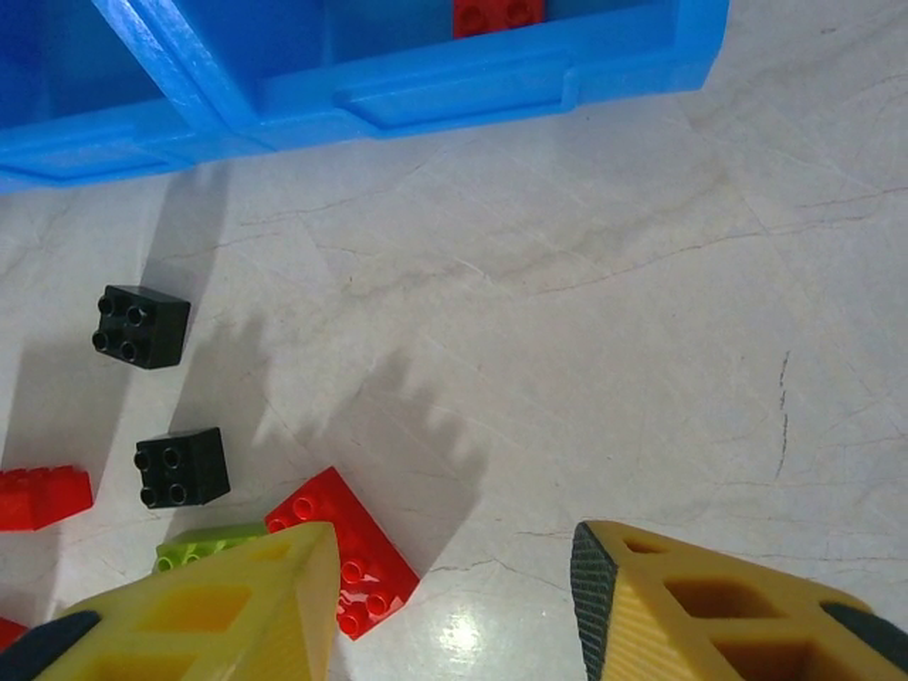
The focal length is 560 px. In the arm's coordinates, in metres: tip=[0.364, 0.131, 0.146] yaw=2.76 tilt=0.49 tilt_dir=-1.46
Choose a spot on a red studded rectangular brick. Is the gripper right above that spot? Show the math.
Red studded rectangular brick: pixel (39, 497)
Spot straight below the gripper: (536, 421)
Error right in the picture ≈ -0.230 m
Error up in the picture ≈ -0.041 m
Picture right, in the arm's axes = (cos(yaw), sin(yaw)) = (cos(2.76), sin(2.76)) = (-0.928, 0.372)
Picture up, in the arm's axes = (-sin(yaw), cos(yaw)) = (-0.372, -0.928)
Move = error right × picture right + error up × picture up = -0.230 × (-0.928, 0.372) + (-0.041) × (-0.372, -0.928) = (0.229, -0.048) m
New position = tip + move = (0.364, 0.131) + (0.229, -0.048) = (0.593, 0.083) m
Distance to move = √(0.229² + (-0.048)²) = 0.234 m
Lined up (within 0.02 m)? 0.234 ≥ 0.02, so no
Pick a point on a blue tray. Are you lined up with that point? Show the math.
Blue tray: pixel (128, 88)
Spot straight below the gripper: (536, 421)
Error right in the picture ≈ -0.192 m
Error up in the picture ≈ 0.153 m
Picture right, in the arm's axes = (cos(yaw), sin(yaw)) = (cos(2.76), sin(2.76)) = (-0.928, 0.372)
Picture up, in the arm's axes = (-sin(yaw), cos(yaw)) = (-0.372, -0.928)
Move = error right × picture right + error up × picture up = -0.192 × (-0.928, 0.372) + 0.153 × (-0.372, -0.928) = (0.121, -0.213) m
New position = tip + move = (0.364, 0.131) + (0.121, -0.213) = (0.485, -0.082) m
Distance to move = √(0.121² + (-0.213)²) = 0.245 m
Lined up (within 0.02 m)? 0.245 ≥ 0.02, so no
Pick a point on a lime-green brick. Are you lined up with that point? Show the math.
Lime-green brick: pixel (193, 545)
Spot straight below the gripper: (536, 421)
Error right in the picture ≈ -0.152 m
Error up in the picture ≈ -0.059 m
Picture right, in the arm's axes = (cos(yaw), sin(yaw)) = (cos(2.76), sin(2.76)) = (-0.928, 0.372)
Picture up, in the arm's axes = (-sin(yaw), cos(yaw)) = (-0.372, -0.928)
Move = error right × picture right + error up × picture up = -0.152 × (-0.928, 0.372) + (-0.059) × (-0.372, -0.928) = (0.163, -0.002) m
New position = tip + move = (0.364, 0.131) + (0.163, -0.002) = (0.527, 0.129) m
Distance to move = √(0.163² + (-0.002)²) = 0.163 m
Lined up (within 0.02 m)? 0.163 ≥ 0.02, so no
